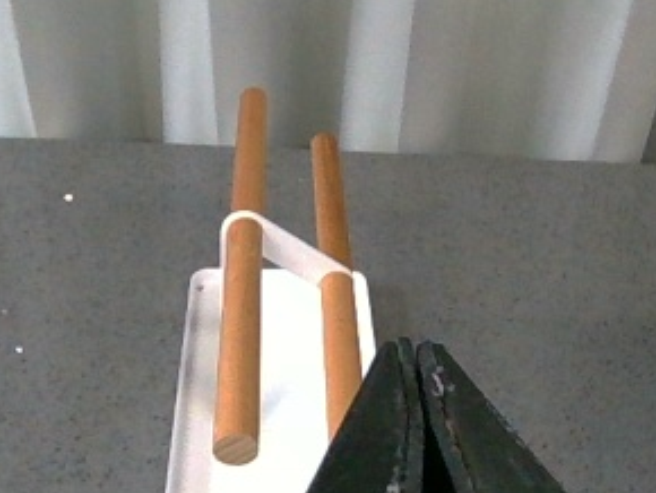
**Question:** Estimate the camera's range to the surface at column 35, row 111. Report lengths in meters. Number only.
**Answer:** 0.680

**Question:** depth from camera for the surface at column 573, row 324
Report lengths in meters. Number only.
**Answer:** 0.556

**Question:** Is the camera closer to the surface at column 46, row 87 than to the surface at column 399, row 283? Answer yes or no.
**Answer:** No

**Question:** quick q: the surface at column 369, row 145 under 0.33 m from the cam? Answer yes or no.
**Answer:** No

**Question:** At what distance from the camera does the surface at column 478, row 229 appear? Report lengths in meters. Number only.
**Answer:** 0.642

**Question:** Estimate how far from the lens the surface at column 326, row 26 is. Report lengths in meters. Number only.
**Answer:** 0.680

